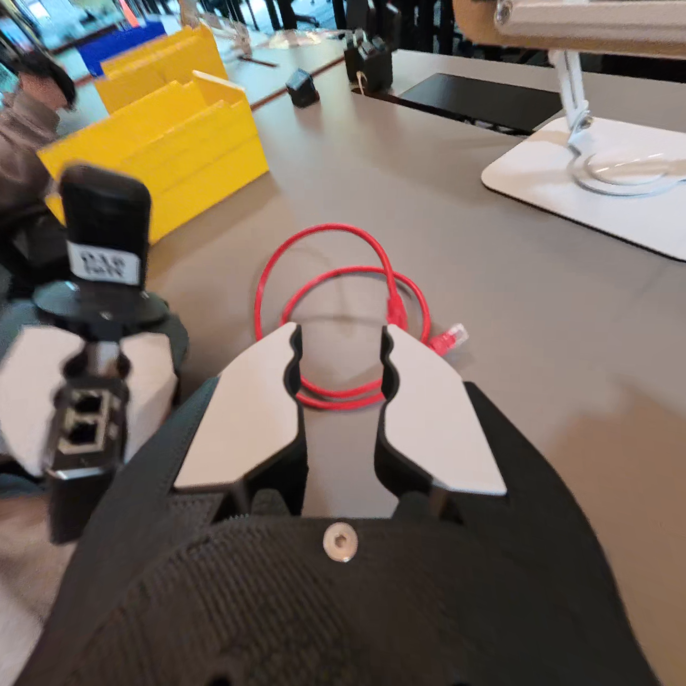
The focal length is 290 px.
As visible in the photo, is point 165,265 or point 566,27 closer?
point 566,27

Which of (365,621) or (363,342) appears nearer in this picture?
(365,621)

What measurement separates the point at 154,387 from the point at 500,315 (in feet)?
0.845

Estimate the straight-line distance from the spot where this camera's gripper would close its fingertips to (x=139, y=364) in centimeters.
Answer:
12.7

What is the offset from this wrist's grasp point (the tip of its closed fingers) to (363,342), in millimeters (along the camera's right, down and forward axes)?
(19, 6, 114)

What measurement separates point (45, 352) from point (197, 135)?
351 mm

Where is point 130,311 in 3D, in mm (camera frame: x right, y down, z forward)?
(-153, -23, 207)

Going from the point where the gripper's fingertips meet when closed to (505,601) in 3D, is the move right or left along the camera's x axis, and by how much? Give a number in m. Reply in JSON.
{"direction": "right", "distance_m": 0.025}

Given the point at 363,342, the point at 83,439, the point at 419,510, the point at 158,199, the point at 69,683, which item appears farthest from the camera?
the point at 158,199

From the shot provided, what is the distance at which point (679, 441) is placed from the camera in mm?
172

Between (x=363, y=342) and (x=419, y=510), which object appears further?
(x=363, y=342)

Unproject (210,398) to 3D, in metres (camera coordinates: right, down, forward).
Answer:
(-0.039, 0.016, 0.085)

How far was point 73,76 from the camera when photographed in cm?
122.4

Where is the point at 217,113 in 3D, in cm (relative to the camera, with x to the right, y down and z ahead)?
(-16.1, -29.5, 37.1)

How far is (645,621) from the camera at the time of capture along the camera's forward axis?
0.455ft

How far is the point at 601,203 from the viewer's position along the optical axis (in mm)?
275

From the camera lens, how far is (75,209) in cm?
17.7

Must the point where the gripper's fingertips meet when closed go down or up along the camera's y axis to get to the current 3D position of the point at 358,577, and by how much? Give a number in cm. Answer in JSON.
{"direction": "down", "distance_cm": 4.5}

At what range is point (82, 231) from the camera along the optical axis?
188 mm

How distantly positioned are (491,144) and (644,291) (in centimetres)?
26.3

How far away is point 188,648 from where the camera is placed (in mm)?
39

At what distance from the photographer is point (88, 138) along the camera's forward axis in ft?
1.497

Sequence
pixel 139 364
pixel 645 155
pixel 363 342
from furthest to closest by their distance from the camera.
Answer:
pixel 645 155 > pixel 363 342 > pixel 139 364

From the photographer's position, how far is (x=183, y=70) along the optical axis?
2.131ft

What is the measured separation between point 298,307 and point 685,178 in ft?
1.243

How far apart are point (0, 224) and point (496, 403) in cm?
109.2

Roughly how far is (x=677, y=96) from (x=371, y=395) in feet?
1.663
